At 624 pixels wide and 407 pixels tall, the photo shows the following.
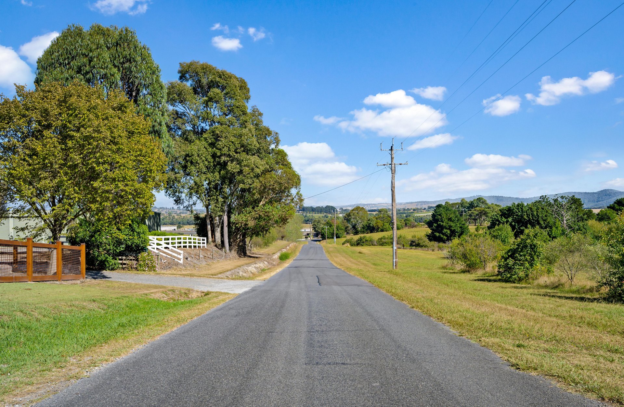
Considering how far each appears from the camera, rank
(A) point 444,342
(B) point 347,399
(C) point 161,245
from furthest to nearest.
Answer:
(C) point 161,245, (A) point 444,342, (B) point 347,399

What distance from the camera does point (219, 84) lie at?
140 ft

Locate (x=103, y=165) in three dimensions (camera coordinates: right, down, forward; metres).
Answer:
(-9.35, -1.72, 17.23)

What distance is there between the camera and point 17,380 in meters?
5.49

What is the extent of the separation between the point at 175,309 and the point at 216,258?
27.7m

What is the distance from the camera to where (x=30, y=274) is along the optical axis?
1447 cm

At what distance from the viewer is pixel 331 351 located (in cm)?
685

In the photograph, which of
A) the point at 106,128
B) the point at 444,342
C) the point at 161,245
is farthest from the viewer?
the point at 161,245

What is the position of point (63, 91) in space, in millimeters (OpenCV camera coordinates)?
(-11144, -5057, 17234)

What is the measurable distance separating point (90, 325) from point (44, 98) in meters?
12.4

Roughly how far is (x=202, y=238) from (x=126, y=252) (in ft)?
50.2

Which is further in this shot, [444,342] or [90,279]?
[90,279]

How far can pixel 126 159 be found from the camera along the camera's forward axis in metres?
18.0

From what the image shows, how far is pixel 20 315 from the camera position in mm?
8922

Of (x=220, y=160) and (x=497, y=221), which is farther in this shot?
(x=497, y=221)

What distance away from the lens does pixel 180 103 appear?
40.8 m

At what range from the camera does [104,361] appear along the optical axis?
253 inches

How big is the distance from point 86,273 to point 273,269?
58.8 ft

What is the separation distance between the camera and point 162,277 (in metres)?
21.9

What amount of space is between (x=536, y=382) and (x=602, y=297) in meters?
14.1

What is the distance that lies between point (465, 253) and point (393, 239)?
643 centimetres

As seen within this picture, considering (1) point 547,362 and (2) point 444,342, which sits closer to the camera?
(1) point 547,362

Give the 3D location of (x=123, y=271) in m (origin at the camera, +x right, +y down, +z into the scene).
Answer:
(-11.33, 4.11, 23.08)
